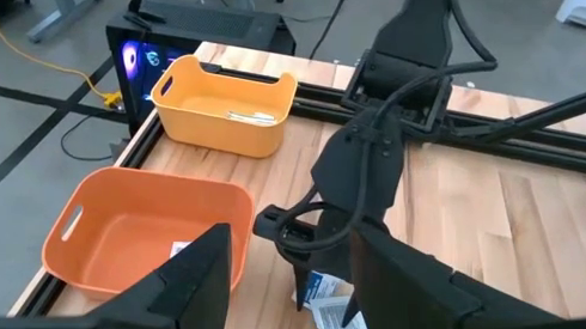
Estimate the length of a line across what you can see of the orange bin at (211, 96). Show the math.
Real span ≈ 21.0 cm
Opposite edges: (152, 93), (286, 118)
Span in pixels = sqrt((286 - 152)^2 + (118 - 93)^2) = 136 px
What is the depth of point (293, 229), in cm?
39.0
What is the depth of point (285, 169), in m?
0.578
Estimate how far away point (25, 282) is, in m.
1.319
